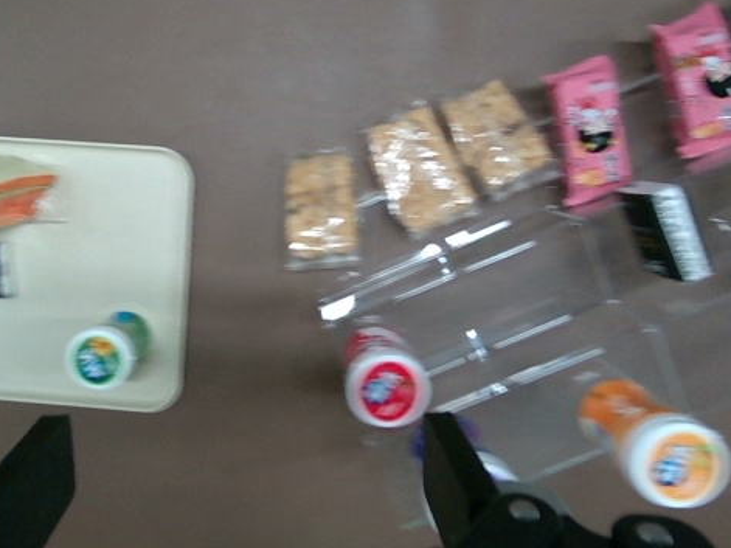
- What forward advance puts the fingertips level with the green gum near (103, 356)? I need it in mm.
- 354 mm
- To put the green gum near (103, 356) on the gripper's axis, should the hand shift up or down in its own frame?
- down
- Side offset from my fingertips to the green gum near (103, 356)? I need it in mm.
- 156 mm to the left
